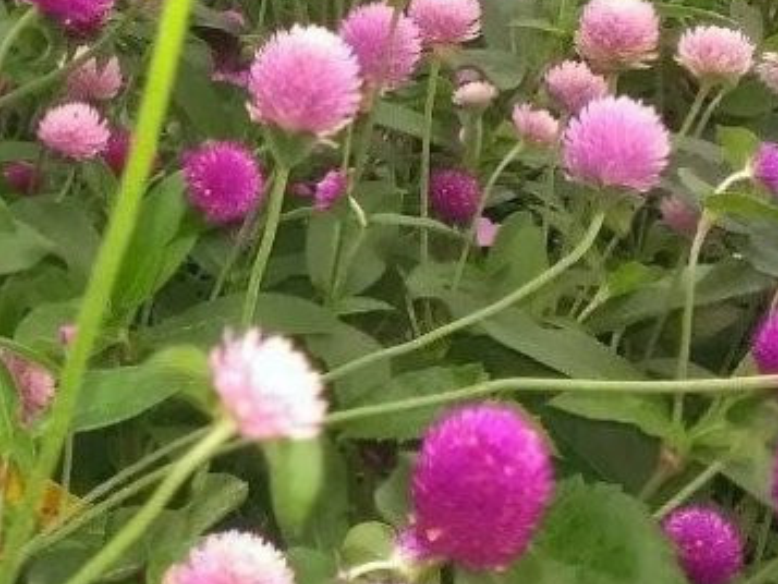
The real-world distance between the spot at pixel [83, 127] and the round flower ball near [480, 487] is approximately 0.16 m.
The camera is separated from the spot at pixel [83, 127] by 0.53 m.
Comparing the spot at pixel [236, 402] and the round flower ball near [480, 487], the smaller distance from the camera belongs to the spot at pixel [236, 402].
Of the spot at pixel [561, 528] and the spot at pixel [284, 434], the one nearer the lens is the spot at pixel [284, 434].
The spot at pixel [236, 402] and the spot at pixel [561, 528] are 0.16 m apart.
